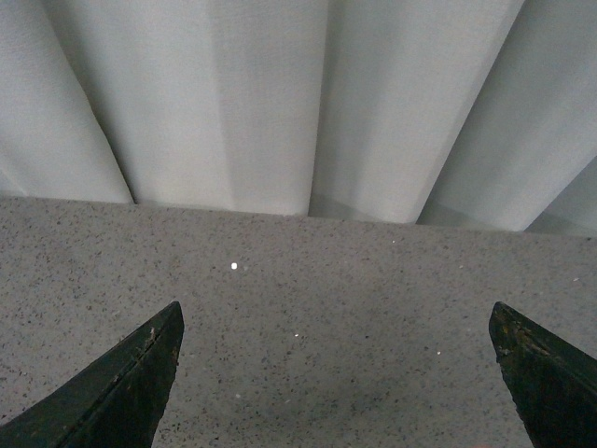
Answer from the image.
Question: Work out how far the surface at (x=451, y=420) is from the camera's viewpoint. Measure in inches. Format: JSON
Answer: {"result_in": 10.0}

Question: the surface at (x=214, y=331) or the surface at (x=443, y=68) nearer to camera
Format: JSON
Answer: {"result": "surface at (x=443, y=68)"}

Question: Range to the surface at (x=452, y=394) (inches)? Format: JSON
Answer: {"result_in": 10.4}

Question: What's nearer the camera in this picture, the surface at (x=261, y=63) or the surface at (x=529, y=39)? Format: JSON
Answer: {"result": "surface at (x=261, y=63)"}

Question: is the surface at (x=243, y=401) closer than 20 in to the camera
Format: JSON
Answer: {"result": true}

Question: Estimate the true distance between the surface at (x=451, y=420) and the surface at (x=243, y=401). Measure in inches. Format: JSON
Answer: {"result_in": 5.7}

